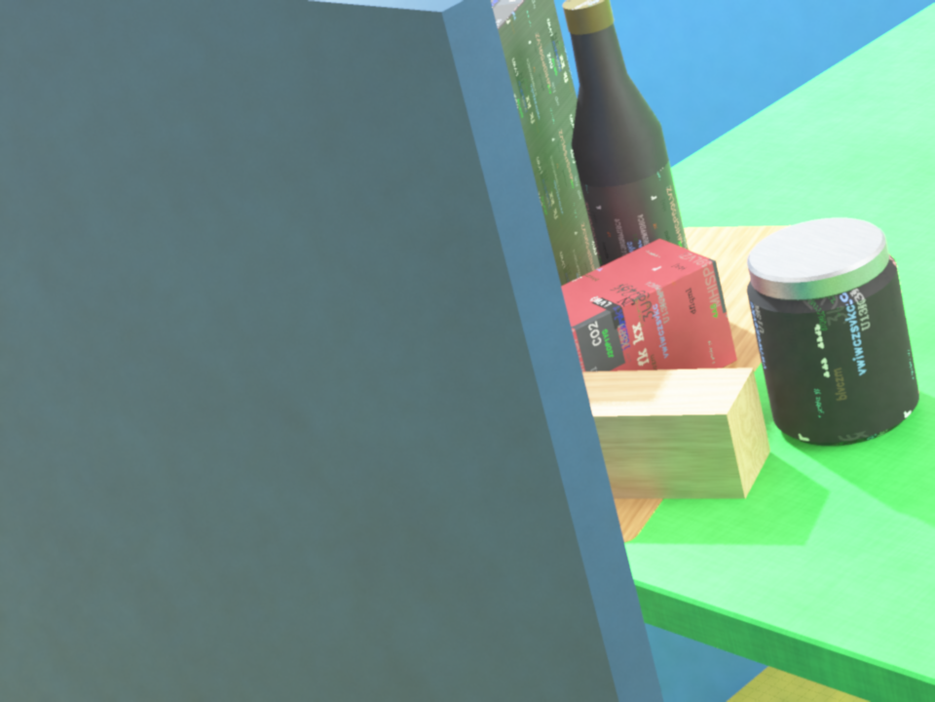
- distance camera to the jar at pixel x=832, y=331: 1.28 m.
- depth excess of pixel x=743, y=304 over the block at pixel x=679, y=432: 0.23 m.
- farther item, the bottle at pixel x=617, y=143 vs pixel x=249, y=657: The bottle at pixel x=617, y=143.
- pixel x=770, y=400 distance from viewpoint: 1.34 m.
